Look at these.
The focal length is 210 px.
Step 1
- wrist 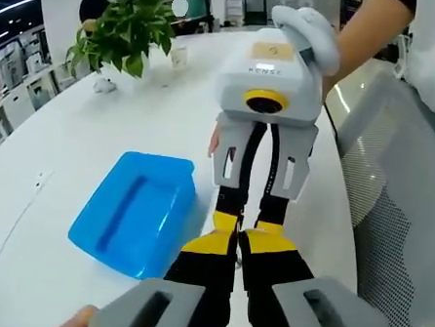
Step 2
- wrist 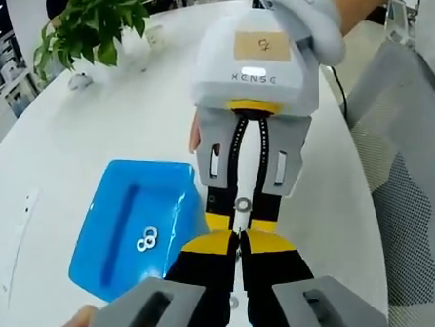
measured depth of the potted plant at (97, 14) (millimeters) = 324
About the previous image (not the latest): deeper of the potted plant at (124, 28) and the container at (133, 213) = potted plant
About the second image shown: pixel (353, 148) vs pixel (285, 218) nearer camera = pixel (285, 218)
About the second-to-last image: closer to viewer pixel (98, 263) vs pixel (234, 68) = pixel (234, 68)
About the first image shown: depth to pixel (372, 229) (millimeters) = 231
